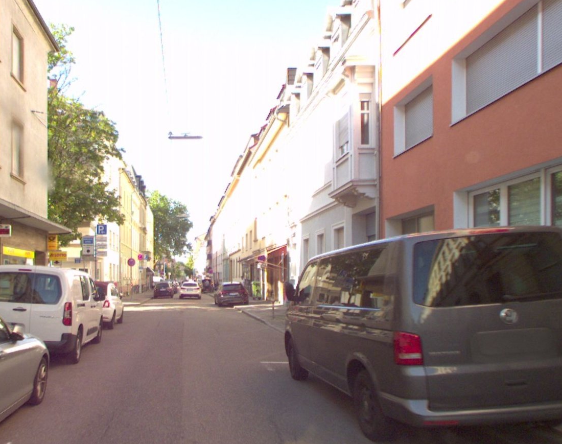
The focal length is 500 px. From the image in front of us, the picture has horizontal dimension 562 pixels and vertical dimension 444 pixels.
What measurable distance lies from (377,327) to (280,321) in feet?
44.9

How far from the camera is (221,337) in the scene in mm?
12928

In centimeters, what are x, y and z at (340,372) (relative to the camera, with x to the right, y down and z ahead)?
(61, 164, 553)

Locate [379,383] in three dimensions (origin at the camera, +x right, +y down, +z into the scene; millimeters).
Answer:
(843, 1456, 4610)

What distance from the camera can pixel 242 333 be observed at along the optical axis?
14.1 metres

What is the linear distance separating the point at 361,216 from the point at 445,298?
13.3 meters

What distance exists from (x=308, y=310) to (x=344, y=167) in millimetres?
10491

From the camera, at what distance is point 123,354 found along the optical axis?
955cm

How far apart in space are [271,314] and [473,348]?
16901 millimetres

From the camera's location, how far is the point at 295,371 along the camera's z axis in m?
7.66

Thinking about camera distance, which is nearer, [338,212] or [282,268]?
[338,212]

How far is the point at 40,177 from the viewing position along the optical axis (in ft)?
64.1

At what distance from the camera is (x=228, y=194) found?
61.4 metres

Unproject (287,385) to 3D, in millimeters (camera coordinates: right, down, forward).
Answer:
(51, 2382, 7237)

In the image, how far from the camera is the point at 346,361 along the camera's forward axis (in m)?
5.46

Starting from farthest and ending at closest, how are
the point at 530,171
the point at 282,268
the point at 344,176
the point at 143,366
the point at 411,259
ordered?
the point at 282,268 → the point at 344,176 → the point at 530,171 → the point at 143,366 → the point at 411,259

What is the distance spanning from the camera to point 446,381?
170 inches

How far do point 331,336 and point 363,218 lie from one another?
1236cm

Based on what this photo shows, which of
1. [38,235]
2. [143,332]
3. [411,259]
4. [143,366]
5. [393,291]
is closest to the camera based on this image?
[411,259]

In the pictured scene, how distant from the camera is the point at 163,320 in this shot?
18.2m

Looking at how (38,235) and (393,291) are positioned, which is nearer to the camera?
(393,291)

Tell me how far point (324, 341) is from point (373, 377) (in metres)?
1.39
